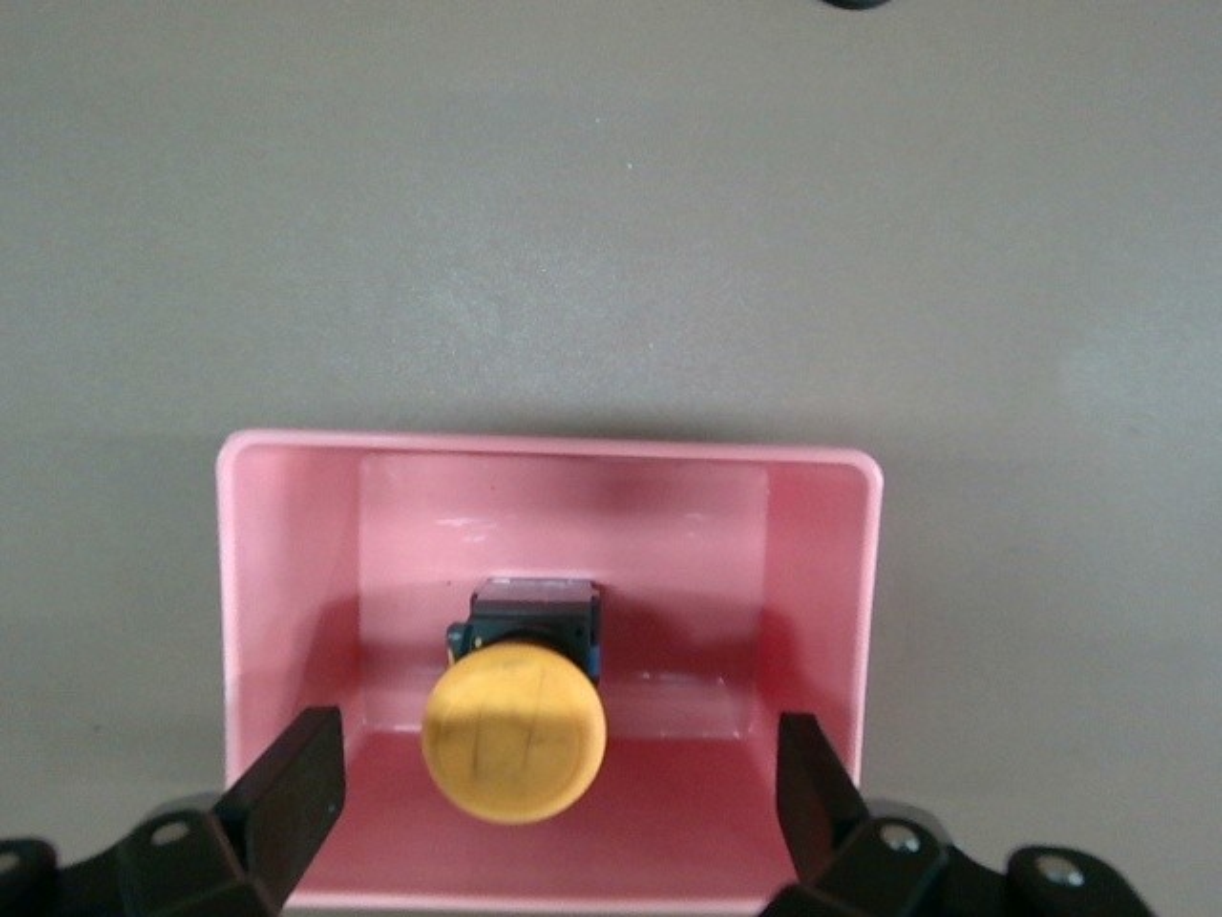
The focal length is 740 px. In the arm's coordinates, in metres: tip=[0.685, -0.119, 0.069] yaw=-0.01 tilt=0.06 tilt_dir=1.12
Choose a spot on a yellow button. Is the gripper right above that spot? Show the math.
Yellow button: at (514, 728)
Spot straight below the gripper: (567, 730)
Error right in the image ≈ -0.010 m
Error up in the image ≈ 0.005 m
Image right, in the arm's axes = (cos(yaw), sin(yaw)) = (cos(-0.01), sin(-0.01)) = (1.000, -0.010)
Image up, in the arm's axes = (-sin(yaw), cos(yaw)) = (0.010, 1.000)
Move = error right · image right + error up · image up = -0.010 · (1.000, -0.010) + 0.005 · (0.010, 1.000) = (-0.010, 0.005) m
Goal = tip + move = (0.685, -0.119) + (-0.010, 0.005) = (0.675, -0.114) m
Distance to move = √((-0.010)² + 0.005²) = 0.011 m
Lined up (within 0.02 m)? 0.011 < 0.02, so yes
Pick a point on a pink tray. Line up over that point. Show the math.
Pink tray: at (554, 449)
Spot straight below the gripper: (567, 730)
Error right in the image ≈ -0.002 m
Error up in the image ≈ 0.062 m
Image right, in the arm's axes = (cos(yaw), sin(yaw)) = (cos(-0.01), sin(-0.01)) = (1.000, -0.010)
Image up, in the arm's axes = (-sin(yaw), cos(yaw)) = (0.010, 1.000)
Move = error right · image right + error up · image up = -0.002 · (1.000, -0.010) + 0.062 · (0.010, 1.000) = (-0.001, 0.062) m
Goal = tip + move = (0.685, -0.119) + (-0.001, 0.062) = (0.684, -0.057) m
Distance to move = √((-0.001)² + 0.062²) = 0.062 m
Lined up before the move (within 0.02 m)? 0.062 ≥ 0.02, so no
